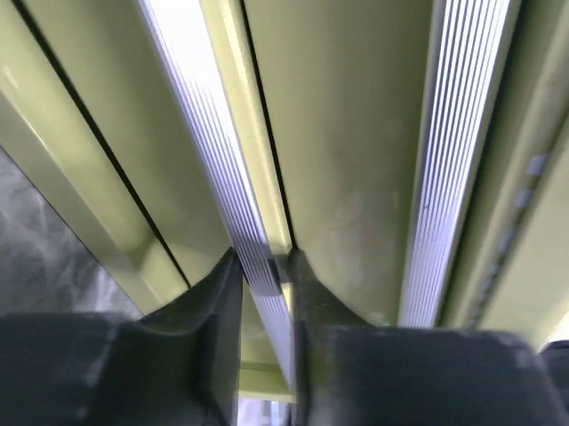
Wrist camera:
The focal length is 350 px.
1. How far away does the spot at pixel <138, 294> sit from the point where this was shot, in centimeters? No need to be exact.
roughly 16 centimeters
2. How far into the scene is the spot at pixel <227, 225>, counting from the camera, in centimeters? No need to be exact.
roughly 12 centimeters
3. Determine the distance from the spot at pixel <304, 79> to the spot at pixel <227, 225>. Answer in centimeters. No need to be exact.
roughly 5 centimeters
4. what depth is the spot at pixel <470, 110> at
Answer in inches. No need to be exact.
roughly 3 inches
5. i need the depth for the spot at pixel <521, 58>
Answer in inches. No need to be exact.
roughly 3 inches
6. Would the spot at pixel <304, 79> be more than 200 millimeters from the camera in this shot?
no
